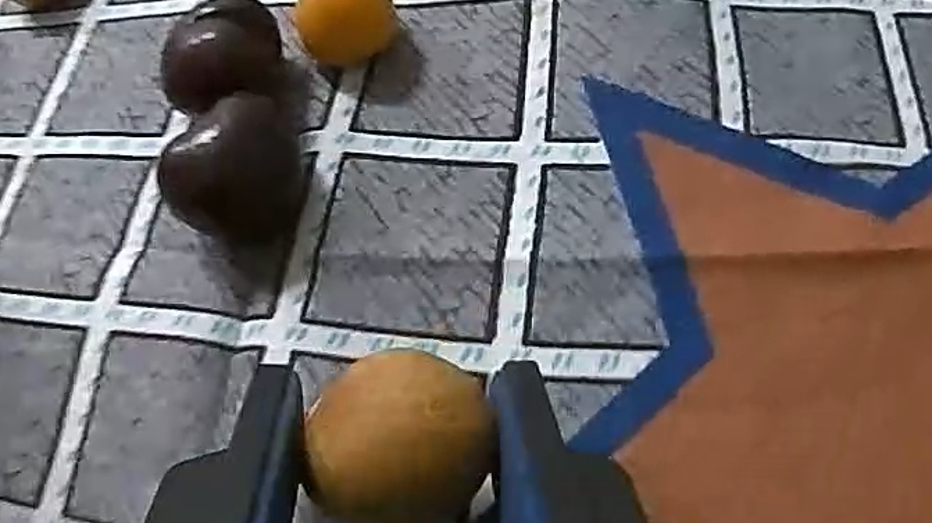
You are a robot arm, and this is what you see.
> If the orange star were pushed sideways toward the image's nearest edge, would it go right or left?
right
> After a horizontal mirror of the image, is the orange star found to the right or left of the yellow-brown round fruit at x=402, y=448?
left
